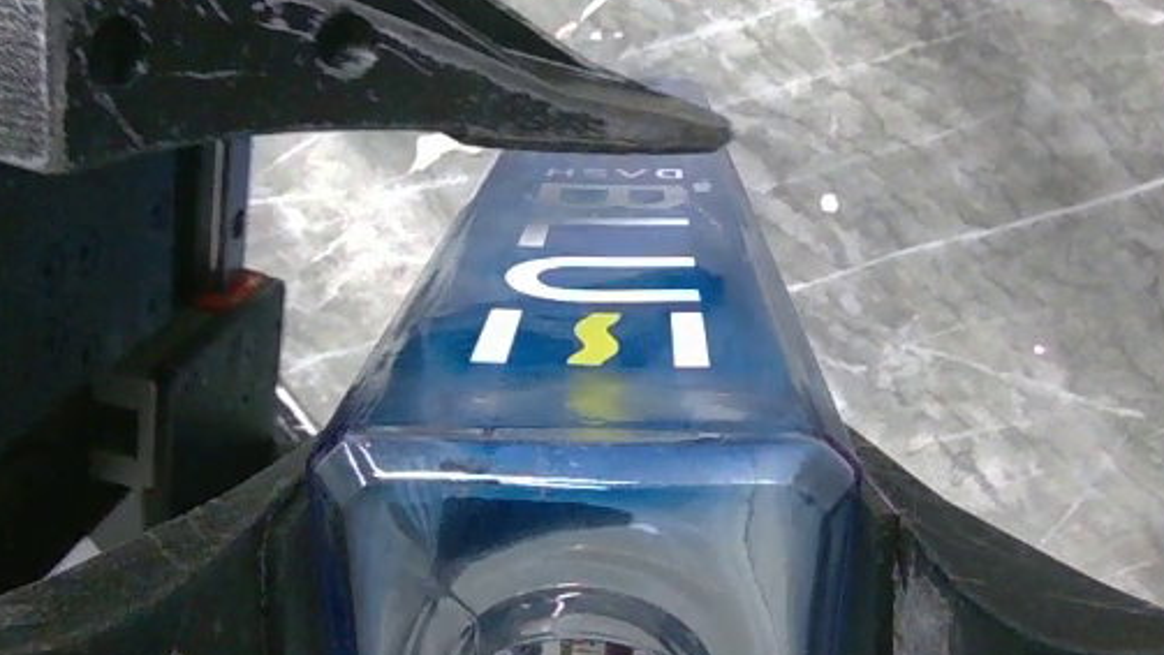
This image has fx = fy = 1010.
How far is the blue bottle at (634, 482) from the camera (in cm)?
11.0
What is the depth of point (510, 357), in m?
0.131
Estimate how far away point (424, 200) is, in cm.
40.9
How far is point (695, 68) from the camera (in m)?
0.389
